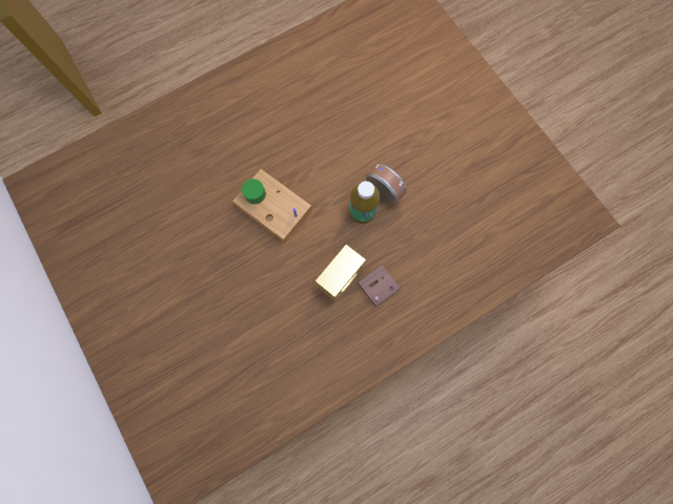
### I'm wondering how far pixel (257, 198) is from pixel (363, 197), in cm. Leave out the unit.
21.8

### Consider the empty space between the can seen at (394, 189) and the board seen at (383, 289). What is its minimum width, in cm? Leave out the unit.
12.7

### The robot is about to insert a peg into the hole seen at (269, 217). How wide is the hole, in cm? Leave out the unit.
1.6

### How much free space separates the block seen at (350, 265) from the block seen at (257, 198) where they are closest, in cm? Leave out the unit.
11.1

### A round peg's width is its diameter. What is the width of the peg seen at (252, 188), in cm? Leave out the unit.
4.4

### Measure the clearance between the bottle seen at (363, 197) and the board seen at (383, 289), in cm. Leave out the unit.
9.5

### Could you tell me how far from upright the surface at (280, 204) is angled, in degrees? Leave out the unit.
90

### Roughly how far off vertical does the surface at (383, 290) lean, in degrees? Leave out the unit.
88

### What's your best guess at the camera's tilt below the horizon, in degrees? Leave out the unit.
76

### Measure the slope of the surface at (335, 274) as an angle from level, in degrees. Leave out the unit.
0

